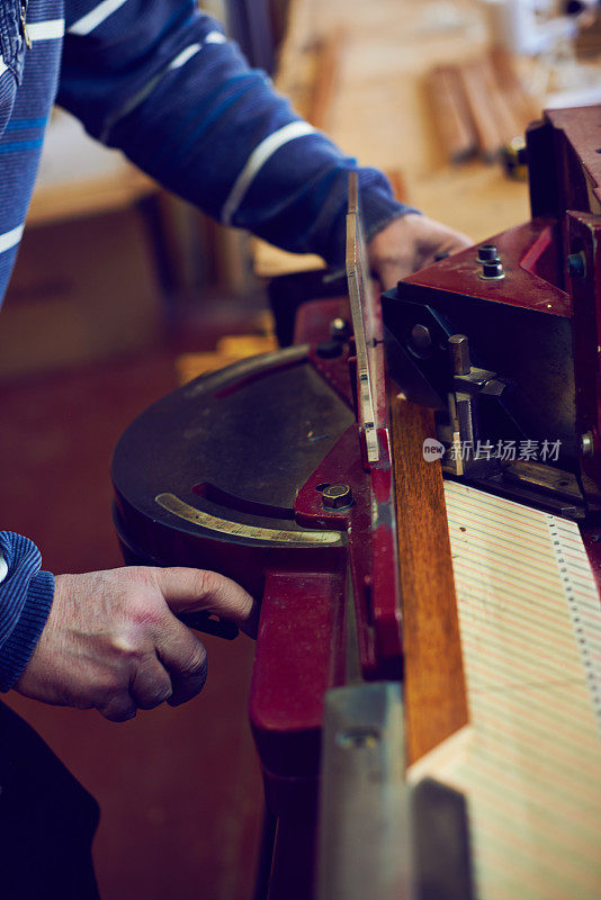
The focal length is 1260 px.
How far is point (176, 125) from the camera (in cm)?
111.3
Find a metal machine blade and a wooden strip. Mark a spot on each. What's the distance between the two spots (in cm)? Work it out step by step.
Metal machine blade: at (360, 316), depth ≈ 76.6 cm
Wooden strip: at (424, 588), depth ≈ 74.0 cm
Offset in the image plane ≈ 16.7 cm
Depth offset = 76.6 − 74.0 = 2.6 cm
Distance = √(offset in the image plane² + depth offset²) = √(16.7² + 2.6²) = 16.9 cm
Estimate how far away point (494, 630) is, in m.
0.716
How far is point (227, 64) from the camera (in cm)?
113.3
